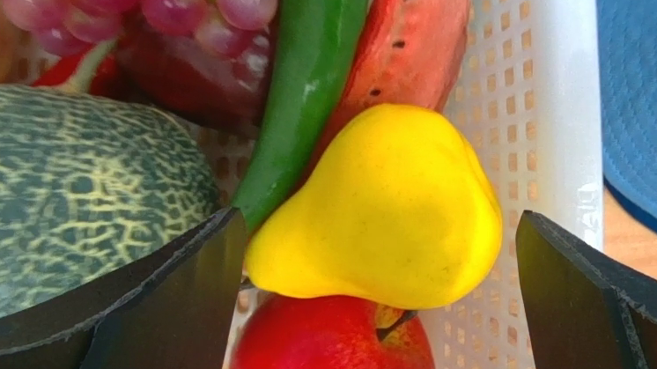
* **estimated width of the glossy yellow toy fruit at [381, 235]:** 6 centimeters
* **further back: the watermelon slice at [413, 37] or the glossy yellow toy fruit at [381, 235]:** the watermelon slice
